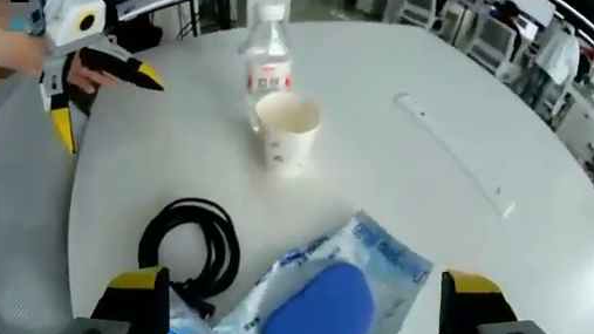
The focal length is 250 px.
**Give three numbers, x, y, z, in centimetres: the position of the wipes pack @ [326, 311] relative to the camera, with axes x right, y down, z forward.**
[2.2, 13.1, 19.3]

**What is the position of the paper cup expressed in the camera frame? Axes: x right, y down, z forward. Answer in centimetres.**
[-1.6, -5.7, 28.7]

**I need the 3D location of the bottle in the camera's coordinate frame (x right, y down, z forward). What is it in centimetres?**
[-3.8, -12.5, 25.2]

